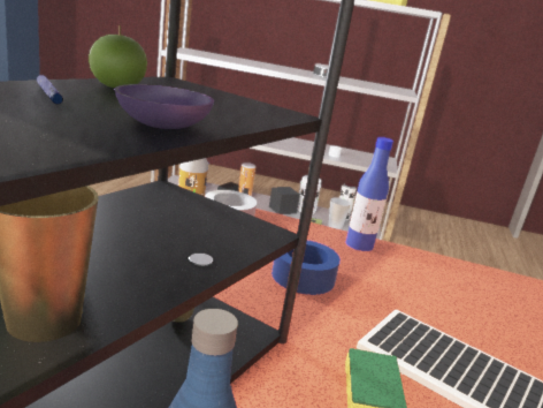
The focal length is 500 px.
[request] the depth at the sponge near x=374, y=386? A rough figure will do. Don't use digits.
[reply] sixty-one centimetres
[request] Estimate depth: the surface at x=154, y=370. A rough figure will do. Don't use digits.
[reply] sixty centimetres
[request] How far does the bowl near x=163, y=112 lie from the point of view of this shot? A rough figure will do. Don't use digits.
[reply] forty-one centimetres
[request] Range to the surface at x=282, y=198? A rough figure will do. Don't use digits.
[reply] one hundred eighty centimetres
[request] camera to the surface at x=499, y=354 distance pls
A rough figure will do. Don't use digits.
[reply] seventy-six centimetres
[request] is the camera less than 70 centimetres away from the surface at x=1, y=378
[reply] yes
